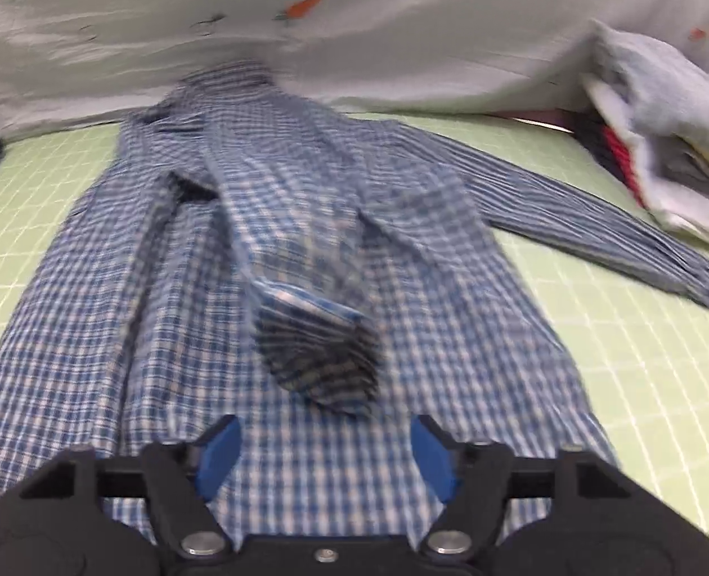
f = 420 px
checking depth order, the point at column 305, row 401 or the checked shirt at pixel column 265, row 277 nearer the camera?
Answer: The checked shirt at pixel column 265, row 277, I think.
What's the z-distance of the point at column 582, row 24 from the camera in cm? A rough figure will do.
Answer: About 48 centimeters from the camera.
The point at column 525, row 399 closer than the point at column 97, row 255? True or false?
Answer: True
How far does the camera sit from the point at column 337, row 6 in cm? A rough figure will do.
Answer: It's about 50 centimeters away.
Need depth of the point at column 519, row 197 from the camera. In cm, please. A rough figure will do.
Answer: 44 centimeters from the camera.
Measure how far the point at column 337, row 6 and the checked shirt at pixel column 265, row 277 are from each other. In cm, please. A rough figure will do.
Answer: 50 centimeters
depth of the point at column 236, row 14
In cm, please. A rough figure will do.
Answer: Close to 49 centimeters.
